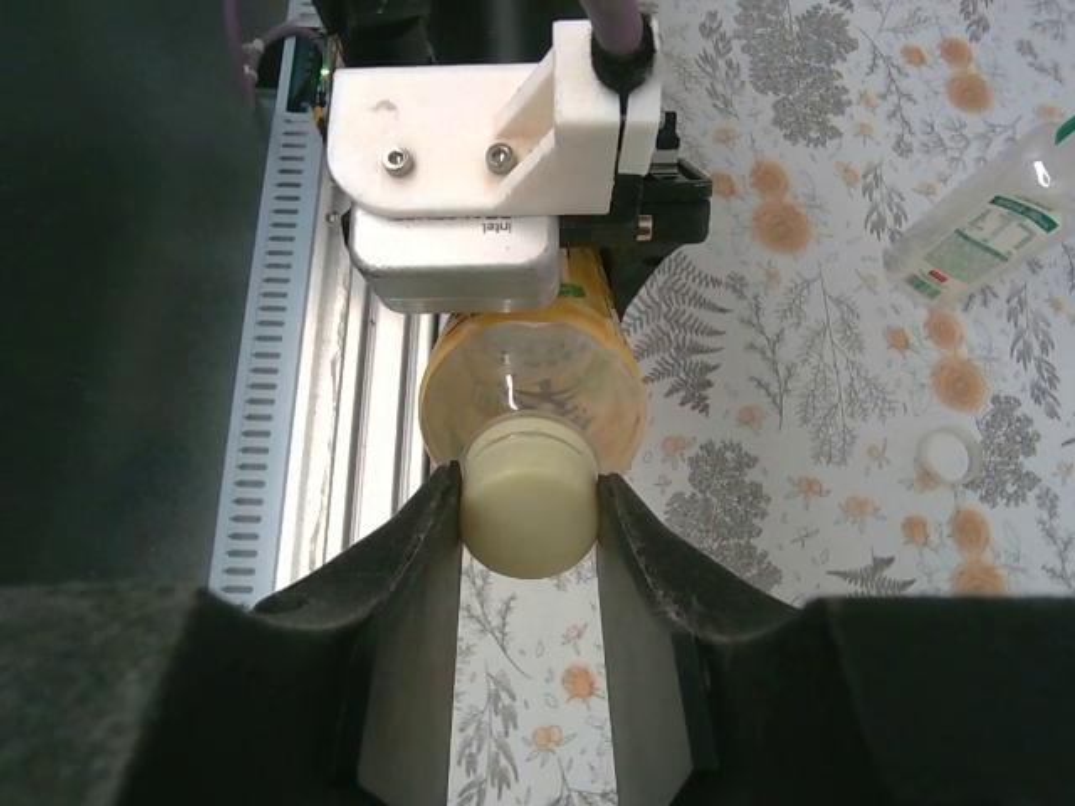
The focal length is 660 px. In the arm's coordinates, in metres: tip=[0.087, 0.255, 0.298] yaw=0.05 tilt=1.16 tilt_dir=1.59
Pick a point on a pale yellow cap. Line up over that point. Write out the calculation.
Pale yellow cap: pixel (529, 518)
Where the gripper would land: (533, 485)
Error right in the image ≈ -0.001 m
Error up in the image ≈ -0.009 m
Image right, in the arm's axes = (cos(yaw), sin(yaw)) = (cos(0.05), sin(0.05)) = (0.999, 0.050)
Image up, in the arm's axes = (-sin(yaw), cos(yaw)) = (-0.050, 0.999)
Move = error right × image right + error up × image up = -0.001 × (0.999, 0.050) + (-0.009) × (-0.050, 0.999) = (-0.001, -0.009) m
Target = tip + move = (0.087, 0.255) + (-0.001, -0.009) = (0.086, 0.246) m
Distance to move = √((-0.001)² + (-0.009)²) = 0.009 m
Lined up already (within 0.02 m)? 0.009 < 0.02, so yes
